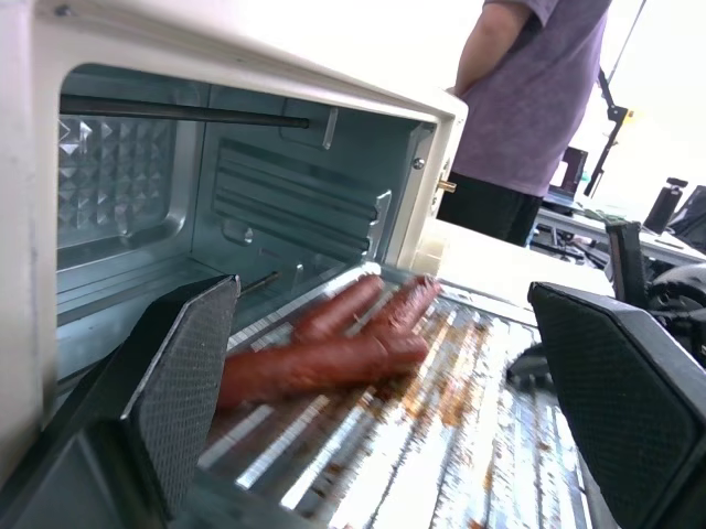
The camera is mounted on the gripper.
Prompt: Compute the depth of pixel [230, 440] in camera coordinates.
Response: about 154 mm

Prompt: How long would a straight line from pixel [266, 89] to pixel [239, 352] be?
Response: about 115 mm

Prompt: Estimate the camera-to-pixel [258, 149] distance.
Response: about 368 mm

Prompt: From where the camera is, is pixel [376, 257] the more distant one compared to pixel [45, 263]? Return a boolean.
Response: true

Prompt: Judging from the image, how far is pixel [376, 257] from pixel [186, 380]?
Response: about 296 mm

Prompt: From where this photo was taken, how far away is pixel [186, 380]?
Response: about 72 mm

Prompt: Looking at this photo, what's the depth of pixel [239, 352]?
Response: about 198 mm

